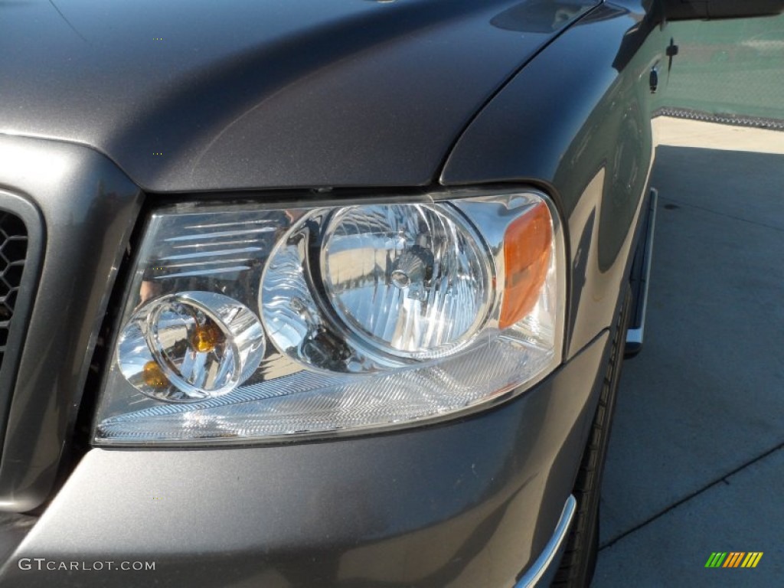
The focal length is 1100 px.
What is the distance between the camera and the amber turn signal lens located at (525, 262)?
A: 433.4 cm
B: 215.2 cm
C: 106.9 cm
C
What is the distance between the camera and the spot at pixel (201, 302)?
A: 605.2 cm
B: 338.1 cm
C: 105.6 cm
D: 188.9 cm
C
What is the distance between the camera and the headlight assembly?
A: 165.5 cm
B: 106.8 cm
B
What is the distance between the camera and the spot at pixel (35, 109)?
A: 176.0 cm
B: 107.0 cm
B
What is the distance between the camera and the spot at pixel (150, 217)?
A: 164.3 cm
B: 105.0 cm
B
